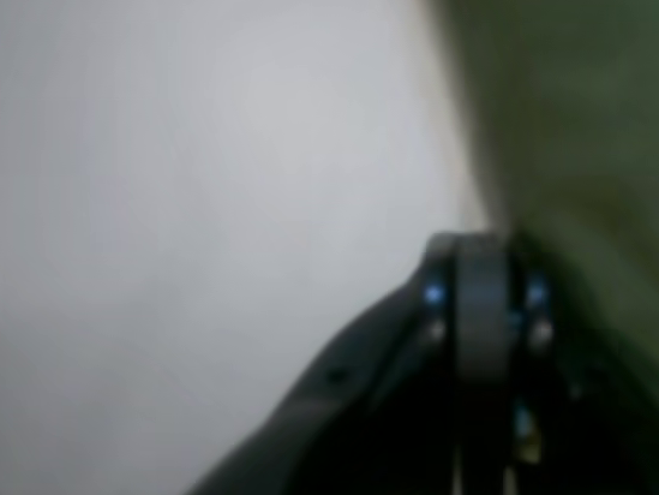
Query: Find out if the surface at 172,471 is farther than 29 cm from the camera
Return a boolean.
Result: false
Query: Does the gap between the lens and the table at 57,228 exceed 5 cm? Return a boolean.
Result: true
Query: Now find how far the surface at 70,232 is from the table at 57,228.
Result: 0.2 cm
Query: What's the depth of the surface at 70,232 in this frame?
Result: 11.7 cm
